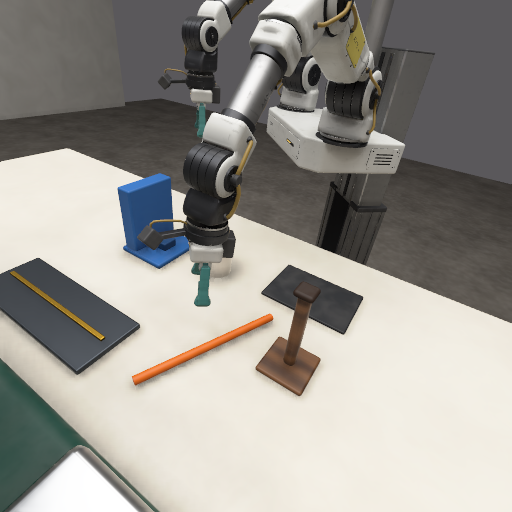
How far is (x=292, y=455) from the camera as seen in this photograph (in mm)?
442

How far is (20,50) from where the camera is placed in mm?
4351

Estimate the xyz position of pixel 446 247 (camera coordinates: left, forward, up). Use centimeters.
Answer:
(-164.2, 270.1, 7.3)

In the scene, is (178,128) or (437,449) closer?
(437,449)

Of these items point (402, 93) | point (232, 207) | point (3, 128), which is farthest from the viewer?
point (3, 128)

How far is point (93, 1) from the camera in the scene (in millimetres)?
4881

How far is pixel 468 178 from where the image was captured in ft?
14.364

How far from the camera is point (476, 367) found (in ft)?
1.977

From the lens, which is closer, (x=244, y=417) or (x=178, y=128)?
(x=244, y=417)

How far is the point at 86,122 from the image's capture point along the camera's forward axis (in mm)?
4790

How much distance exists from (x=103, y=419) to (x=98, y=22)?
6521mm

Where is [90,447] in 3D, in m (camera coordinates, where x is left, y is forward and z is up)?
(0.206, 0.391, -0.239)

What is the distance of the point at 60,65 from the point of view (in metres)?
4.828

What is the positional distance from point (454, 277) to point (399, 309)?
198.9cm

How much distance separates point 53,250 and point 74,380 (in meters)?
0.401

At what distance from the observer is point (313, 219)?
288.6 centimetres

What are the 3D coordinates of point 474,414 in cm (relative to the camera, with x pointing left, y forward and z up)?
(-36.4, 52.1, -26.4)

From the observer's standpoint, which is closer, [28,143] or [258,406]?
[258,406]

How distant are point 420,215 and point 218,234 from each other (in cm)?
326.2

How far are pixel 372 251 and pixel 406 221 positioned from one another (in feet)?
2.611

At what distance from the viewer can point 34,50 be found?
4.484 m

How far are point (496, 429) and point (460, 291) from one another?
1.998 meters

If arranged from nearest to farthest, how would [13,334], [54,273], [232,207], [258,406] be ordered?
[232,207] → [258,406] → [13,334] → [54,273]
